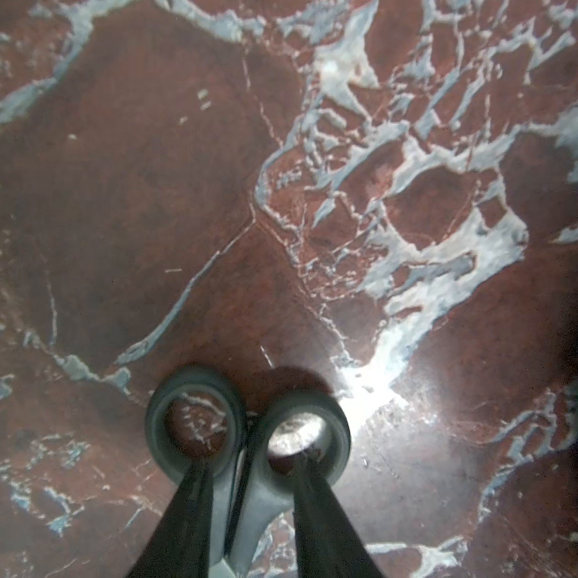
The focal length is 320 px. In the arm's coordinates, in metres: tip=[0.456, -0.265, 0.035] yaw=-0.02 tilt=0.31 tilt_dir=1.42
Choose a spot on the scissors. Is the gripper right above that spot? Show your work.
Scissors: at (254, 492)
Spot straight below the gripper: (251, 454)
Error right in the image ~ 0.001 m
Error up in the image ~ -0.011 m
Image right, in the arm's axes = (cos(yaw), sin(yaw)) = (cos(-0.02), sin(-0.02)) = (1.000, -0.020)
Image up, in the arm's axes = (-sin(yaw), cos(yaw)) = (0.020, 1.000)
Move = error right * image right + error up * image up = 0.001 * (1.000, -0.020) + (-0.011) * (0.020, 1.000) = (0.001, -0.011) m
Goal = tip + move = (0.456, -0.265) + (0.001, -0.011) = (0.457, -0.276) m
Distance to move = sqrt(0.001**2 + (-0.011)**2) = 0.011 m
Lined up (within 0.02 m)? 0.011 < 0.02, so yes
